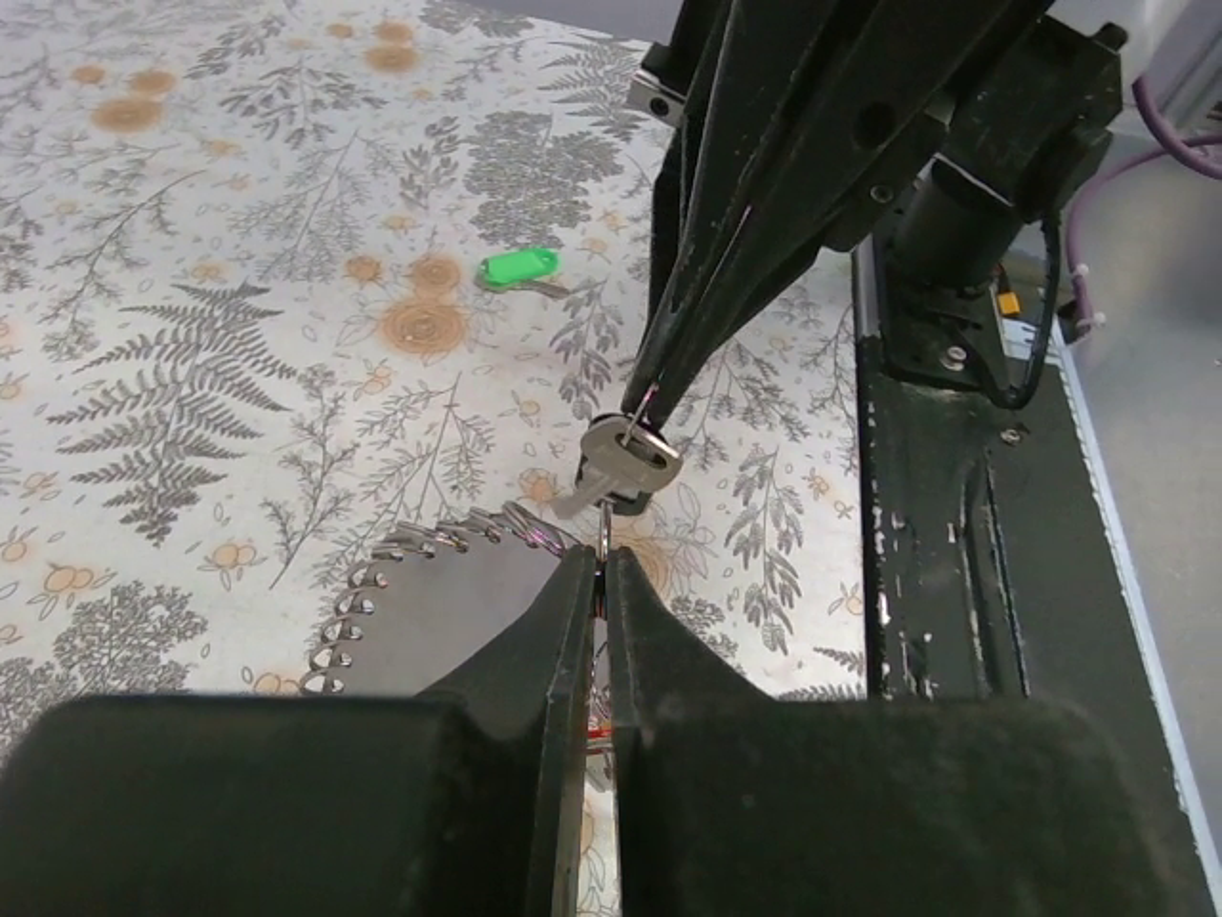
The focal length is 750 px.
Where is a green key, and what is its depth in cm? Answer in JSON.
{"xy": [514, 266], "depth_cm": 41.7}
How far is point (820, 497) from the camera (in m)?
0.36
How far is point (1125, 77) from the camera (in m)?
0.34
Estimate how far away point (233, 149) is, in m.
0.45
